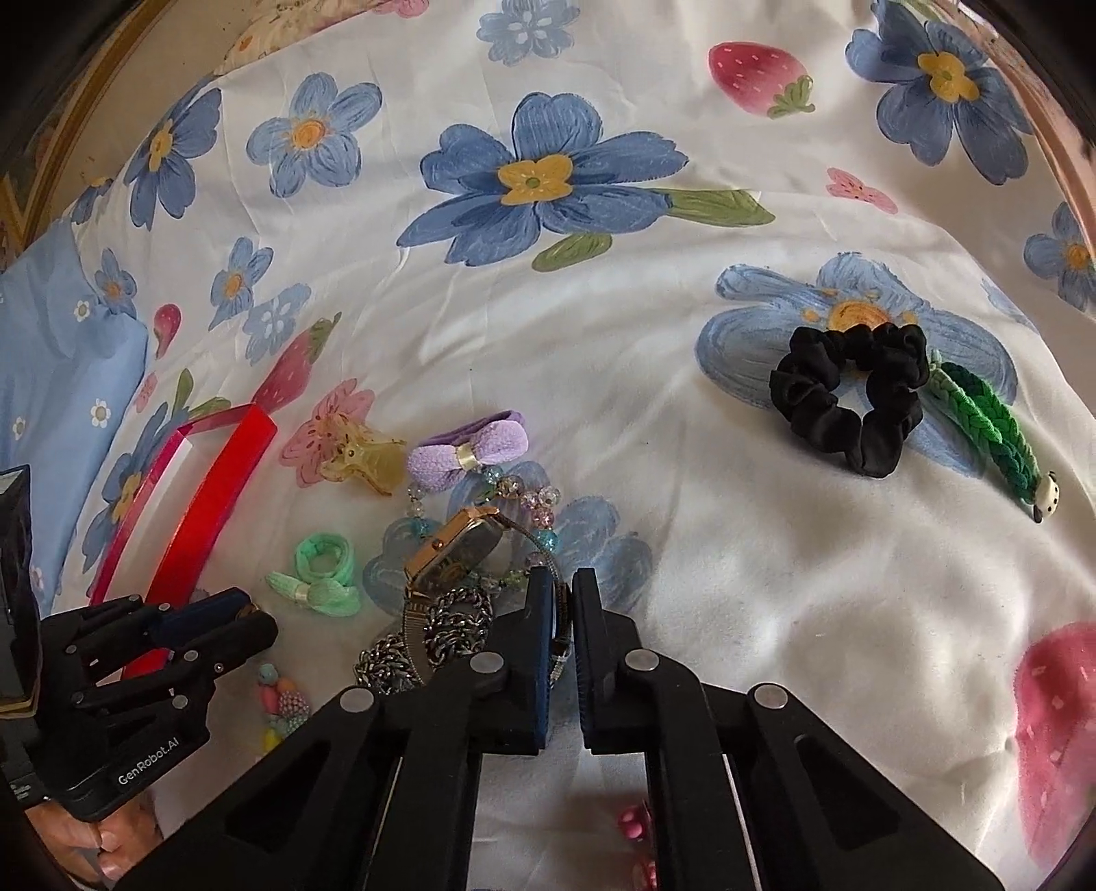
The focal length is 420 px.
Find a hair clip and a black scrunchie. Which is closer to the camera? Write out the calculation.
Hair clip: pixel (439, 462), depth: about 15.6 cm
Black scrunchie: pixel (892, 351), depth: about 11.4 cm
Comparison: 11.4 < 15.6
Closer: black scrunchie
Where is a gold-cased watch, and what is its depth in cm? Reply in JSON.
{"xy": [473, 533], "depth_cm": 13.2}
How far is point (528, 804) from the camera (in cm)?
9.2
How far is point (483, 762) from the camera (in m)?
0.10
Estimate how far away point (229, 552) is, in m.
0.20
